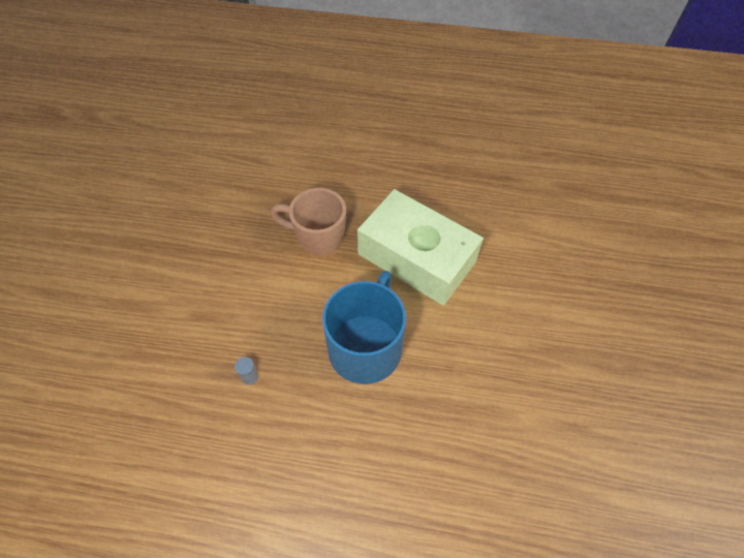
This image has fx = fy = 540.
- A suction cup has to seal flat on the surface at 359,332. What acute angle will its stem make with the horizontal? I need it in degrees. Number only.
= 90
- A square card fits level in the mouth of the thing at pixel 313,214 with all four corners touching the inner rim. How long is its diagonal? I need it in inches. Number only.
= 2.5
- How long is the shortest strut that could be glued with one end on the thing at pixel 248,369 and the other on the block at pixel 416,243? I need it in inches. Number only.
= 8.0
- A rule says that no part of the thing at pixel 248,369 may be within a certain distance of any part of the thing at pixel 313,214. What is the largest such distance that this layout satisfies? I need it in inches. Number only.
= 6.6
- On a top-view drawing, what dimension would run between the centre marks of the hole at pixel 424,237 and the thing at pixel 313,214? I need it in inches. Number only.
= 5.5
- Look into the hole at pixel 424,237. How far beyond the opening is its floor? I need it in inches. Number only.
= 1.0
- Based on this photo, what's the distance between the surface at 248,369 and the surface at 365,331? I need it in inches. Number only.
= 5.8
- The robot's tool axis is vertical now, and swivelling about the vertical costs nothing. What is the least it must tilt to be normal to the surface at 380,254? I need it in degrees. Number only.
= 90
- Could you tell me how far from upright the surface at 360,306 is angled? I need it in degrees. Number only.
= 0
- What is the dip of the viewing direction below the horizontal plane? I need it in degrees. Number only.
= 59
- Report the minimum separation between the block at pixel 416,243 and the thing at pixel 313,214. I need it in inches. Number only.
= 0.9
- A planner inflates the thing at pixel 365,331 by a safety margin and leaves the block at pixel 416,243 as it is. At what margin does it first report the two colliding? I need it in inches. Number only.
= 1.1
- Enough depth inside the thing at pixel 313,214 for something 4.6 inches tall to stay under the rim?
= nope
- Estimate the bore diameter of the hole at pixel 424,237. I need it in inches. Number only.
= 1.6
